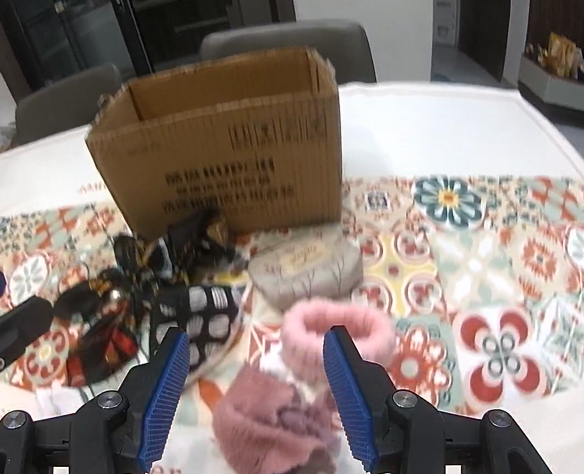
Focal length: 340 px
How far from the camera would you say the spot at pixel (359, 430) is? A rough figure will do. 0.08m
Between the spot at pixel (507, 374) and the spot at pixel (255, 220), what's closest to the camera? the spot at pixel (507, 374)
Find the distance between the spot at pixel (185, 151) and the camera. A rough figure will do. 0.28m
What is the distance between the camera and the spot at pixel (182, 39)? A rough figure will do. 2.86m
